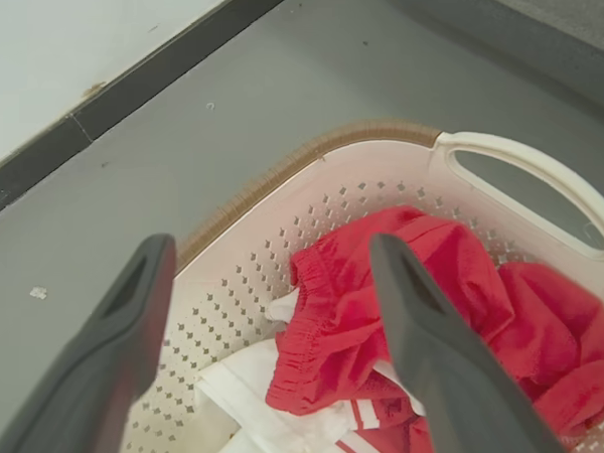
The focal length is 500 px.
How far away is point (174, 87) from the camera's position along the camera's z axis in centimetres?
53.7

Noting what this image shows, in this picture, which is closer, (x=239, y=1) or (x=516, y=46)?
(x=516, y=46)

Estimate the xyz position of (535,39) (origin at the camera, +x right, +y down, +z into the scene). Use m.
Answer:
(0.186, -0.148, 0.382)

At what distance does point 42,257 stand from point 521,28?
0.464 metres

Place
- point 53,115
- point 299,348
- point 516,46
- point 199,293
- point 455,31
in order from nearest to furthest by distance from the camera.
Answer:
1. point 299,348
2. point 199,293
3. point 516,46
4. point 53,115
5. point 455,31

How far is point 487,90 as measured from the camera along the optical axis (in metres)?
0.490

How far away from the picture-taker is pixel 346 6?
22.37 inches

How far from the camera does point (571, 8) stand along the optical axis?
0.333m

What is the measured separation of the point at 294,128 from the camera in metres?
0.494

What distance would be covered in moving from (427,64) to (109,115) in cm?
34.2

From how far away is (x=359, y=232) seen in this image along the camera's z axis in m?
0.309

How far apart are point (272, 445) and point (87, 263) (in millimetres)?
248

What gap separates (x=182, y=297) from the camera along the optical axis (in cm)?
28.8

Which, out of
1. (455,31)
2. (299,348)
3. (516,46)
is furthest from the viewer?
(455,31)

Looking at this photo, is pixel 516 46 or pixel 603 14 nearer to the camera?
pixel 603 14

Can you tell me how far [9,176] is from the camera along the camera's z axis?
0.471 meters

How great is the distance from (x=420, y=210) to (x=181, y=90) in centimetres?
33.9

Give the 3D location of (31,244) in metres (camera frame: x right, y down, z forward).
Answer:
(-0.259, 0.018, 0.464)

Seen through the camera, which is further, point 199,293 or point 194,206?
point 194,206

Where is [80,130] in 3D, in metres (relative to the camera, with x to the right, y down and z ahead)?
(-0.228, -0.098, 0.491)

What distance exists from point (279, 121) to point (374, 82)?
0.110 m

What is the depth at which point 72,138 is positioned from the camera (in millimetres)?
492

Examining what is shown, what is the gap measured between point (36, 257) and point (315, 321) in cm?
31.7
